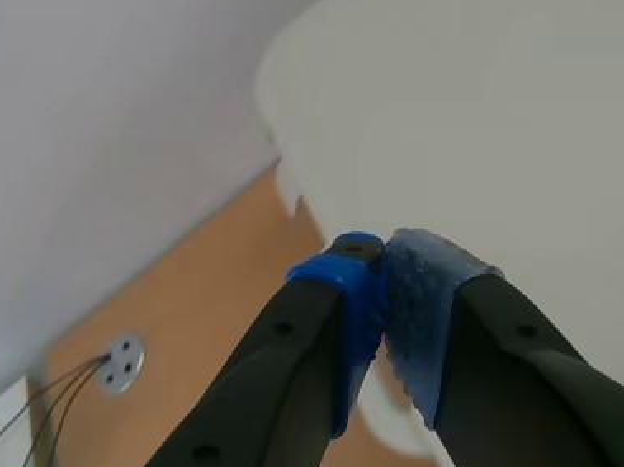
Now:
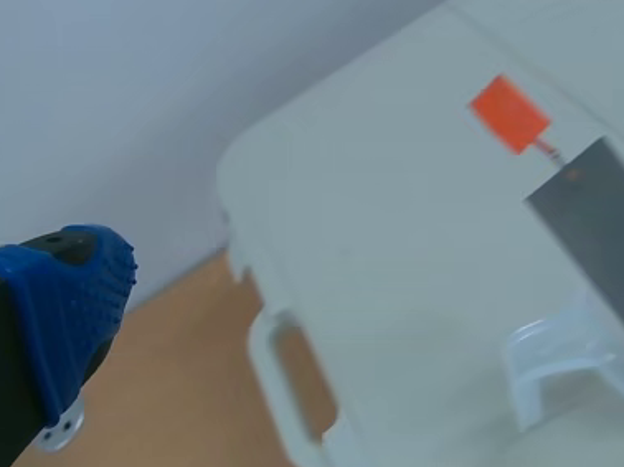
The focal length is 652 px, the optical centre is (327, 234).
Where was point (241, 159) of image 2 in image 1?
[279, 70]
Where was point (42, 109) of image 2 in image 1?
[47, 34]
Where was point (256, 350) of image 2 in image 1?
hidden
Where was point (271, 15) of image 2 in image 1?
out of view
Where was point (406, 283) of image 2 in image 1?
[499, 211]
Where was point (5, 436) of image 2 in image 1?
on the gripper
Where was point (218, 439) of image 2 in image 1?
hidden
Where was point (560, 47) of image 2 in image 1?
out of view
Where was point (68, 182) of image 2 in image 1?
[90, 114]
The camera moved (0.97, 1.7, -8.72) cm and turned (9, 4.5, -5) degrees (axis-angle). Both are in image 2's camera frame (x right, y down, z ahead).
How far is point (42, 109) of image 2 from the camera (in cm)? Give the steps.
In image 1: (47, 34)
Lens distortion: small
With the camera's turn undone = (47, 34) rotated by (-9, -4.5, 5) degrees = (11, 111)
Shift in x = 11 - 42 = -31 px
Pixels from centre = 11 - 327 = -316 px
Depth = (focal length * move right - pixels from centre * move ahead) / shift = (652 * 0.97 - (-316) * (-8.72)) / (-31) = (632.44 - 2755.52) / (-31) = -2123.08 / (-31) = 68.5 cm
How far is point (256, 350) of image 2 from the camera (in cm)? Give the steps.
In image 1: hidden, so can't triangulate
Depth ≈ 46.8 cm
